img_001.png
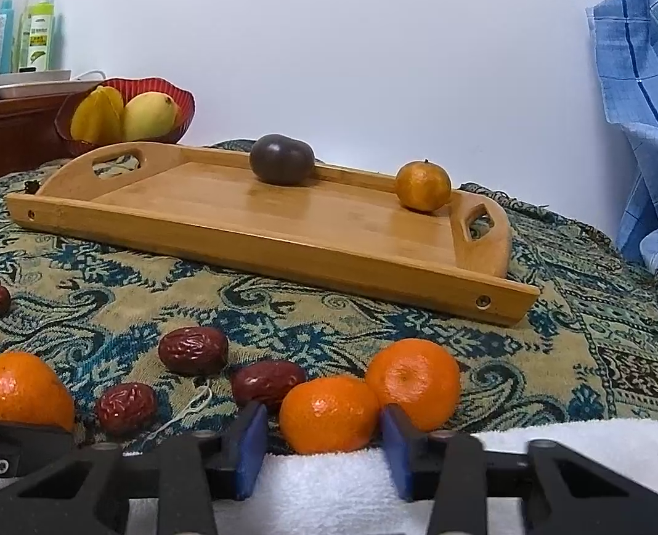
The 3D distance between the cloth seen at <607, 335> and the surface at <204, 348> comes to 10.1 inches.
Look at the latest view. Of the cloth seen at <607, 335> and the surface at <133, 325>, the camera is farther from the cloth seen at <607, 335>.
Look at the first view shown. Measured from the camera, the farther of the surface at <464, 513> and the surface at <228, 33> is the surface at <228, 33>.
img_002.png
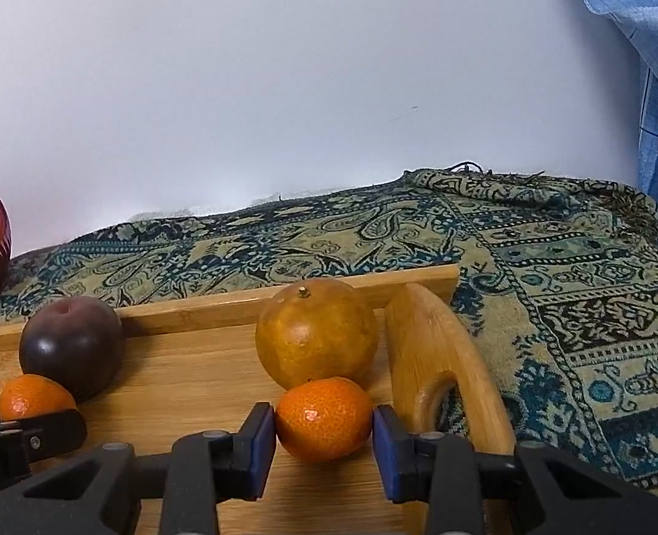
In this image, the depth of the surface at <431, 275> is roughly 9.4 inches.
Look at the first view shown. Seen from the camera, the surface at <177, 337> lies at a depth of 7.6 inches.
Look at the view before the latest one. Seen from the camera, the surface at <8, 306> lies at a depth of 8.2 inches.
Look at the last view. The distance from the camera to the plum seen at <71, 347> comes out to 8.2 inches.
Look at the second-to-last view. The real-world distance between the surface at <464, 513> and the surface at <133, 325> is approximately 7.8 inches.
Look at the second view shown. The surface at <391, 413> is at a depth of 5.0 inches.
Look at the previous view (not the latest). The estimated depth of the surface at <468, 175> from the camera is 30.2 inches.
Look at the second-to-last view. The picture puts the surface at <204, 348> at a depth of 7.5 inches.
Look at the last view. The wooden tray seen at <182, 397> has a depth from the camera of 8.5 inches.
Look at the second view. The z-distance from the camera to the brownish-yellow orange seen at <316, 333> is 7.1 inches.
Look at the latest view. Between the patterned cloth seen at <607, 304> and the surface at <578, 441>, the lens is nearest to the surface at <578, 441>.
